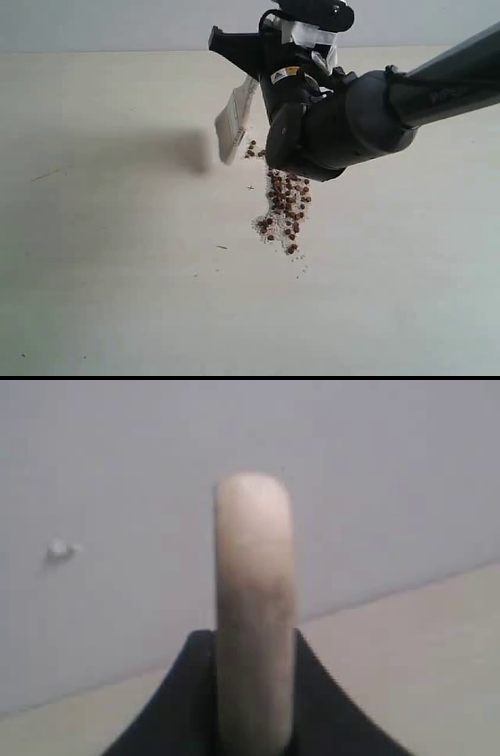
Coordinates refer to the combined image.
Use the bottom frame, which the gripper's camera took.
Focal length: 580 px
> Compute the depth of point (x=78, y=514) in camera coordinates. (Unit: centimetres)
Around 41.2 centimetres
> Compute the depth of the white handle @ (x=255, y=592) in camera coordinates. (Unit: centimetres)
Around 7.9 centimetres
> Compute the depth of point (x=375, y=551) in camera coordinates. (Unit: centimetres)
Around 42.0 centimetres
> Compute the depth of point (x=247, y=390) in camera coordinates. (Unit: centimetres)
Around 36.1 centimetres
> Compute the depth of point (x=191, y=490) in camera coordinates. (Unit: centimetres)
Around 40.0 centimetres
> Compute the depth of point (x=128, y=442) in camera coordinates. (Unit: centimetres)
Around 38.1 centimetres
